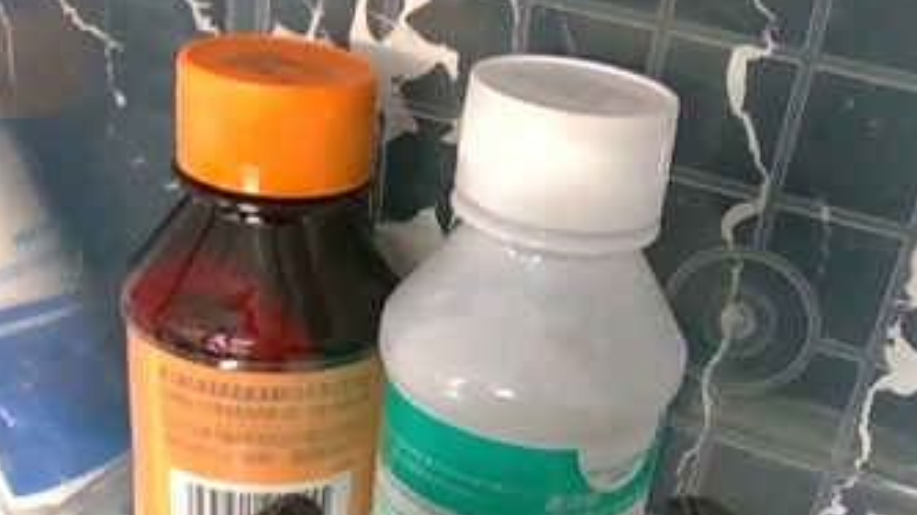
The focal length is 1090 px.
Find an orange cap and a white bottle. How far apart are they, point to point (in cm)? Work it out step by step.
Orange cap: pixel (276, 122), depth ≈ 14.8 cm
White bottle: pixel (519, 384), depth ≈ 14.9 cm
Difference in the image plane ≈ 4.9 cm
Depth difference = 14.9 − 14.8 = 0.1 cm
Total distance = √(difference in the image plane² + depth difference²) = √(4.9² + 0.1²) = 4.9 cm
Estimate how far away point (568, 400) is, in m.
0.149
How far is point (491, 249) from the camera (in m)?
0.148
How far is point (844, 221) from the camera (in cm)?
16.6
